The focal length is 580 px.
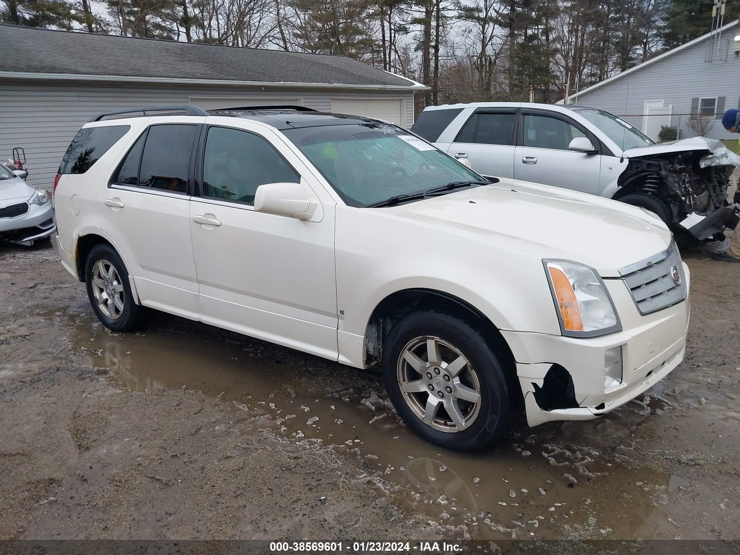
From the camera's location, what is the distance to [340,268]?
11.2 feet

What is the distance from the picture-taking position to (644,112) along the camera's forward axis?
31359 millimetres

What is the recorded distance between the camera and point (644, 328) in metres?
2.90

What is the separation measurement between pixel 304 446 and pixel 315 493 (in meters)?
0.46

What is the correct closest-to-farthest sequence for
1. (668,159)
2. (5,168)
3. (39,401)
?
(39,401) < (668,159) < (5,168)

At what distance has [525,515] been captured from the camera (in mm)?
2754

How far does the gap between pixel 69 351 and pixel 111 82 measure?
38.1 ft

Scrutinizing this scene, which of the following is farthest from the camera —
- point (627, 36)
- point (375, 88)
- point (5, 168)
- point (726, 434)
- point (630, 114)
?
point (627, 36)

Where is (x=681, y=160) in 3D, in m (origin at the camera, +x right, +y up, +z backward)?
(3.75, 1.41, -7.03)

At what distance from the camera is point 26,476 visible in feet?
10.5

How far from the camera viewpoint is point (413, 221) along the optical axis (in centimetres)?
324

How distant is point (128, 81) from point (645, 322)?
48.2ft

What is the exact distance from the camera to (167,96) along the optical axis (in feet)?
51.5

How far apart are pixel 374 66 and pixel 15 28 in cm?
2083

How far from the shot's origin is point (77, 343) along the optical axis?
5.15m

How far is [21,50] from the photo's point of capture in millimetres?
14195

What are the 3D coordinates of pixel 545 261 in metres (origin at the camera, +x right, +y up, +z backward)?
(0.85, 0.08, -2.83)

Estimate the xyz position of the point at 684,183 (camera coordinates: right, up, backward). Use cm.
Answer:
(378, 113, -702)

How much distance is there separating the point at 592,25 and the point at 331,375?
41975 millimetres

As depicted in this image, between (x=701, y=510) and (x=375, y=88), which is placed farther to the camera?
(x=375, y=88)

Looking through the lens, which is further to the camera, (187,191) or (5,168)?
(5,168)

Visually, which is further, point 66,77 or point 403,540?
point 66,77

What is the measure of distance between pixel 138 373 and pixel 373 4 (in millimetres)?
32947
